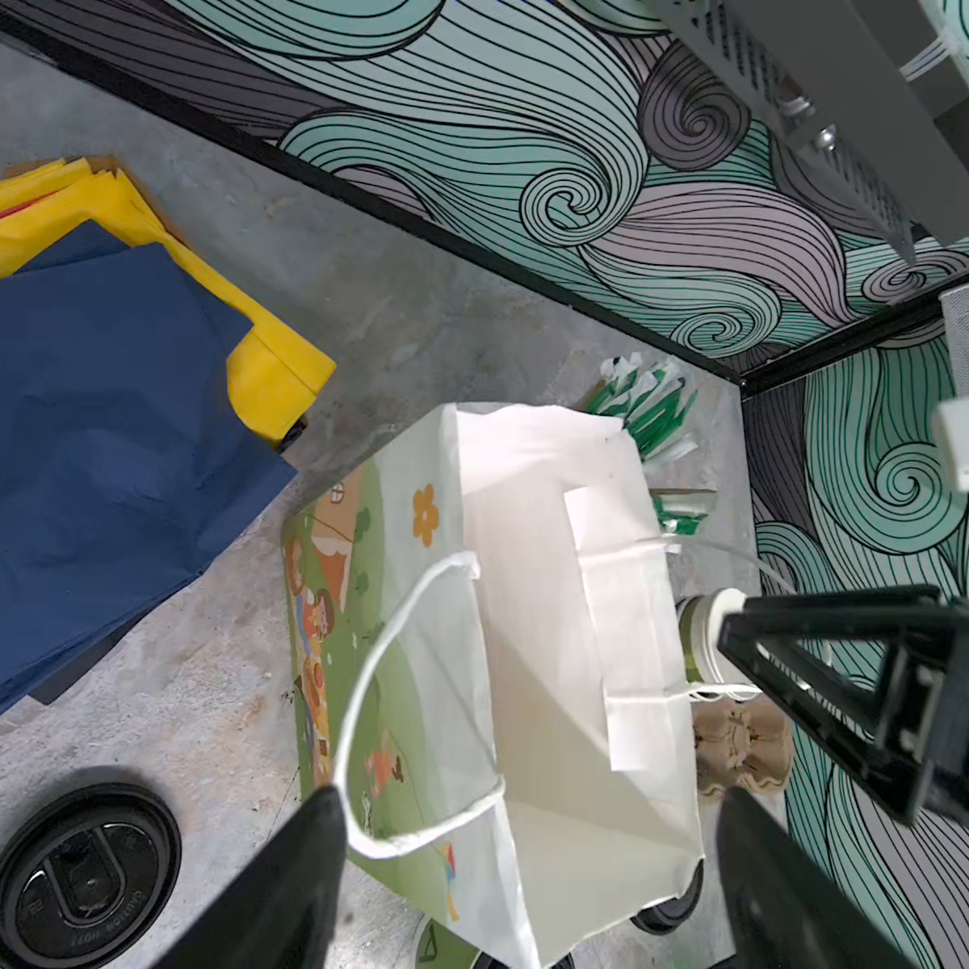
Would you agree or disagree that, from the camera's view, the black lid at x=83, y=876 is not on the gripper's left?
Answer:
disagree
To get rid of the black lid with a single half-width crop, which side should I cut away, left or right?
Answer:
left
